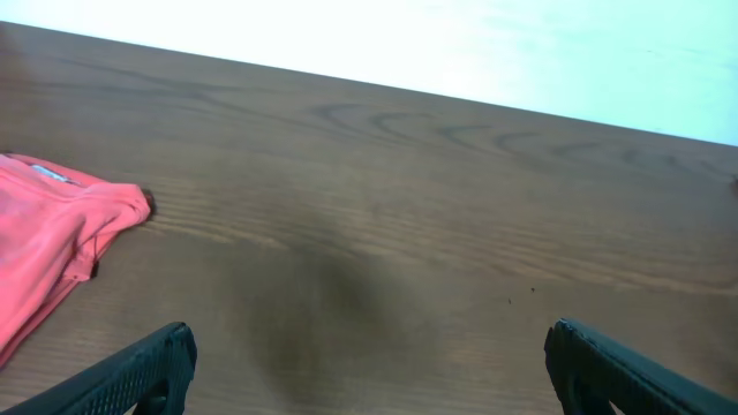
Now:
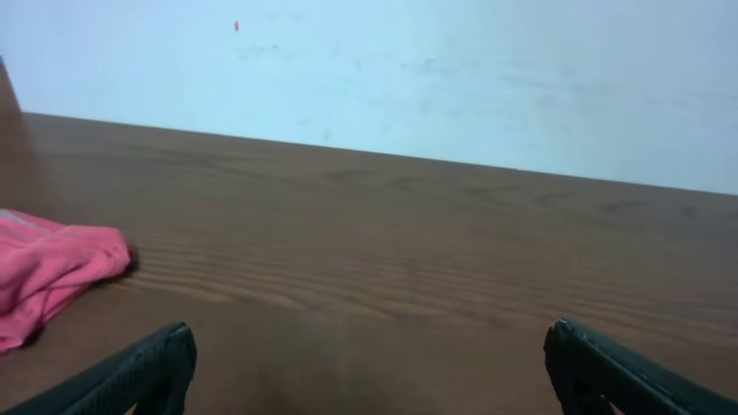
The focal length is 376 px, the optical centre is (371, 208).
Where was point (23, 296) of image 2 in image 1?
[80, 244]
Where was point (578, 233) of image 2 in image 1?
[523, 179]
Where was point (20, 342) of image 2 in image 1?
[87, 278]
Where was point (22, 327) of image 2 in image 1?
[85, 266]
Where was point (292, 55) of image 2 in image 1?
out of view
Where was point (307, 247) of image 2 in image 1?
[291, 192]
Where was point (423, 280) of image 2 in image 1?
[383, 225]
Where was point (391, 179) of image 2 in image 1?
[369, 115]
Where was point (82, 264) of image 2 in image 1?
[115, 217]
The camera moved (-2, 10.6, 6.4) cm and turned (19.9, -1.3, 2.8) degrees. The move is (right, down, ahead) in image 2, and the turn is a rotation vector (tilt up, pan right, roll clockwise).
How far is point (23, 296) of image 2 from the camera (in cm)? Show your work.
In image 1: (80, 244)
Lens distortion: small
Corrected for the turn = (80, 244) rotated by (-19.9, 1.3, -2.8) degrees = (69, 400)
Disparity in y = 400 − 296 = 104 px
Pixels from centre = 400 − 208 = 192 px
Depth = (focal length × move down − pixels from centre × move ahead) / disparity = (376 × 10.6 − 192 × 6.4) / 104 = (3985.6 − 1228.8) / 104 = 2756.8 / 104 = 26.5 cm
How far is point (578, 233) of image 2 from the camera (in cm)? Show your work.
In image 1: (523, 179)
Lens distortion: small
Corrected for the turn = (523, 179) rotated by (-19.9, 1.3, -2.8) degrees = (540, 304)
Disparity in y = 304 − 233 = 71 px
Pixels from centre = 304 − 208 = 96 px
Depth = (focal length × move down − pixels from centre × move ahead) / disparity = (376 × 10.6 − 96 × 6.4) / 71 = (3985.6 − 614.4) / 71 = 3371.2 / 71 = 47.5 cm
